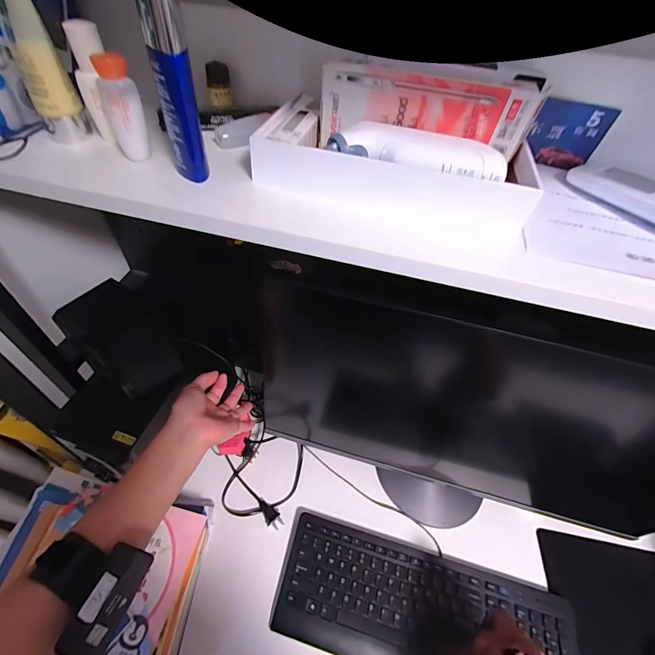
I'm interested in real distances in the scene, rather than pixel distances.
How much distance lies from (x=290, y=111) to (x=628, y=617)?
2.686 ft

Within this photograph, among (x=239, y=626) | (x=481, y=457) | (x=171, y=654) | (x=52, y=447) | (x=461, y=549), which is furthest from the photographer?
(x=52, y=447)

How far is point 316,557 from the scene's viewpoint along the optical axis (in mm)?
534

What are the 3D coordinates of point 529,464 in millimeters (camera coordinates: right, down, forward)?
(389, 264, 685)

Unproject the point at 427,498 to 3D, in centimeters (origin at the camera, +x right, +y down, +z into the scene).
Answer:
(17.2, 29.8, 61.3)

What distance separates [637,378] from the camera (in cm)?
65.1

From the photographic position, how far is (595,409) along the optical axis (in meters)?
0.680

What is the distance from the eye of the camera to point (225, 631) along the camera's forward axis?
47.6 cm

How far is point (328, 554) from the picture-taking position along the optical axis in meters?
0.536

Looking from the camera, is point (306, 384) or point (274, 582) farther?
point (306, 384)

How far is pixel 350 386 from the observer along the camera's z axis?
0.719 metres

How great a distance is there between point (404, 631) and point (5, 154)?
28.06 inches

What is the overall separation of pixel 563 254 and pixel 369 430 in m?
0.557

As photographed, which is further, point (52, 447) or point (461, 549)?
point (52, 447)

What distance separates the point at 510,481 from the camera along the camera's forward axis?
0.663m

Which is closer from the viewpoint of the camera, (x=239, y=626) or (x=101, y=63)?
(x=101, y=63)

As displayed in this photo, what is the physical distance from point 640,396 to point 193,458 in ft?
2.513

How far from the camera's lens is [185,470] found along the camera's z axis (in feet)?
1.138

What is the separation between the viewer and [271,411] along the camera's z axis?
0.679m

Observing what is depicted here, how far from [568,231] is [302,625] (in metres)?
0.585

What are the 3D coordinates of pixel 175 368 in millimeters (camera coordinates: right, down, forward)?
(-212, 56, 461)

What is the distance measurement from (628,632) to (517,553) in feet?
0.513

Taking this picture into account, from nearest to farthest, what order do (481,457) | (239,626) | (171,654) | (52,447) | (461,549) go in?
(171,654)
(239,626)
(461,549)
(481,457)
(52,447)
